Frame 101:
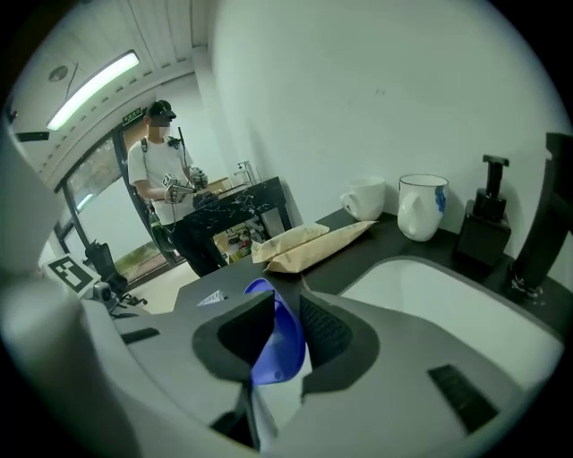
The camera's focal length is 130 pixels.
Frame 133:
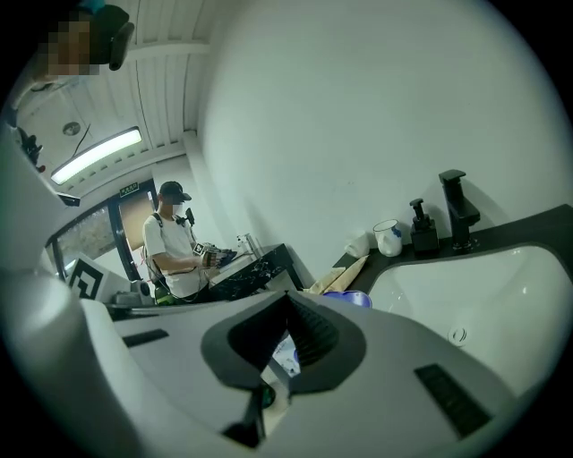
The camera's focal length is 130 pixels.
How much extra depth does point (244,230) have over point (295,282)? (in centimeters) 45.0 cm
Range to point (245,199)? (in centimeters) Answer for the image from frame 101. 60.7 cm
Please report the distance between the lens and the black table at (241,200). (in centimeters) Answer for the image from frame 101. 60.1 cm
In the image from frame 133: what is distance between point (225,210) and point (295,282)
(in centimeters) 127.0 cm
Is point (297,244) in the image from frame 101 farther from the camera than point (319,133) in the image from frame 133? nope
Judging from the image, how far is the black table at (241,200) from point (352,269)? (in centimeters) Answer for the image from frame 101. 55.6 cm
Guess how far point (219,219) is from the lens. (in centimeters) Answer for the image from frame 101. 58.4 cm
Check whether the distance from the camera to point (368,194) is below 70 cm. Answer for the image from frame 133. yep
